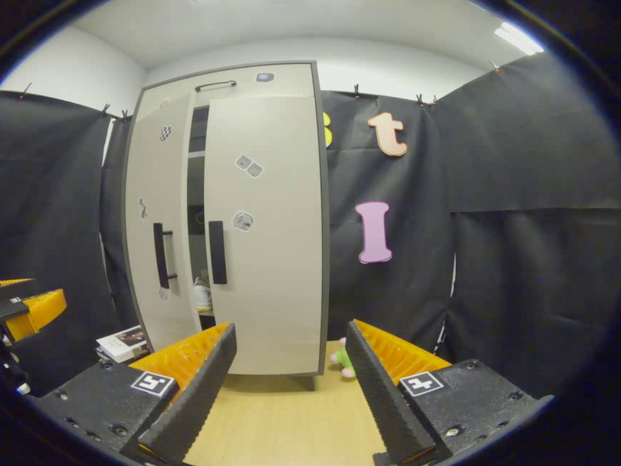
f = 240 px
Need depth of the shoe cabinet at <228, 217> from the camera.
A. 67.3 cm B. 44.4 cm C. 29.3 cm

B. 44.4 cm

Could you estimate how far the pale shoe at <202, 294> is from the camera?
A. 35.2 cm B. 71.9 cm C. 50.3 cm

C. 50.3 cm

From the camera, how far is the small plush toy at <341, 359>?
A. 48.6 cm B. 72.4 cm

B. 72.4 cm

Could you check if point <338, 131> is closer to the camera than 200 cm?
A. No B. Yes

B. Yes

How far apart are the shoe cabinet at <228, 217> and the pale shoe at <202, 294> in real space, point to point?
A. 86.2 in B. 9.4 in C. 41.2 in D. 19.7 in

B. 9.4 in

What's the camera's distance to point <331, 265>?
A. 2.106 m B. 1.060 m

B. 1.060 m

